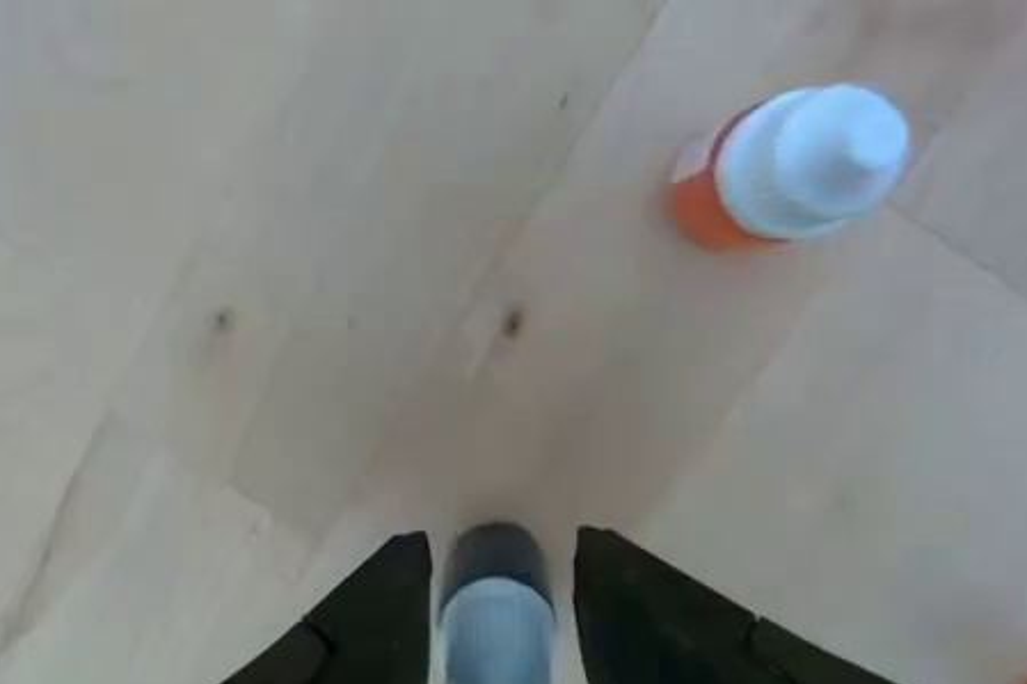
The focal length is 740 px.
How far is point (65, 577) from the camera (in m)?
0.145
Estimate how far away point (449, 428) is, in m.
0.132
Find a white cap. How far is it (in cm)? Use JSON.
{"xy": [815, 156], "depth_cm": 7.9}
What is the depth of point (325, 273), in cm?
12.7
